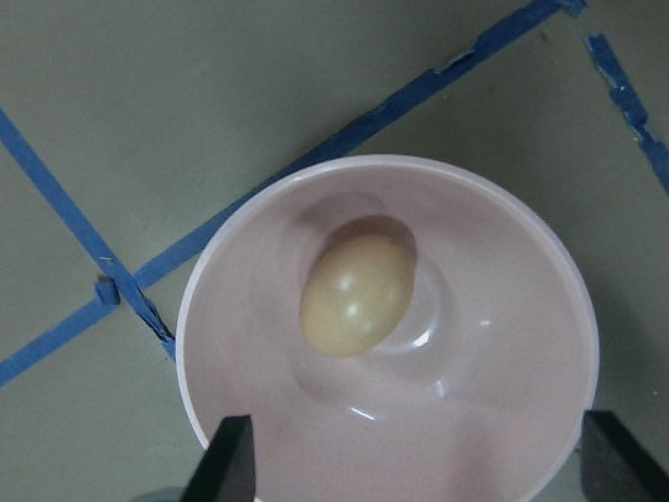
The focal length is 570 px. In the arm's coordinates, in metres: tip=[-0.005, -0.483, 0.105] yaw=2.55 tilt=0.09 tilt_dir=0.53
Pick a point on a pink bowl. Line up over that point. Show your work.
Pink bowl: at (514, 422)
Where the gripper would land: (404, 311)
Error right in the picture ~ 0.044 m
Error up in the picture ~ -0.035 m
Picture right, in the arm's axes = (cos(yaw), sin(yaw)) = (cos(2.55), sin(2.55)) = (-0.830, 0.558)
Picture up, in the arm's axes = (-sin(yaw), cos(yaw)) = (-0.558, -0.830)
Move = error right * picture right + error up * picture up = 0.044 * (-0.830, 0.558) + (-0.035) * (-0.558, -0.830) = (-0.017, 0.054) m
New position = tip + move = (-0.005, -0.483) + (-0.017, 0.054) = (-0.022, -0.429) m
Length of the move = sqrt((-0.017)**2 + 0.054**2) = 0.057 m
Lined up before moving (within 0.02 m)? 0.057 >= 0.02, so no
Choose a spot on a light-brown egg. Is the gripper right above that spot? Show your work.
Light-brown egg: at (357, 295)
Where the gripper would land: (404, 311)
Error right in the picture ~ -0.019 m
Error up in the picture ~ 0.016 m
Picture right, in the arm's axes = (cos(yaw), sin(yaw)) = (cos(2.55), sin(2.55)) = (-0.830, 0.558)
Picture up, in the arm's axes = (-sin(yaw), cos(yaw)) = (-0.558, -0.830)
Move = error right * picture right + error up * picture up = -0.019 * (-0.830, 0.558) + 0.016 * (-0.558, -0.830) = (0.007, -0.024) m
New position = tip + move = (-0.005, -0.483) + (0.007, -0.024) = (0.002, -0.507) m
Length of the move = sqrt(0.007**2 + (-0.024)**2) = 0.025 m
Lined up (within 0.02 m)? 0.025 >= 0.02, so no
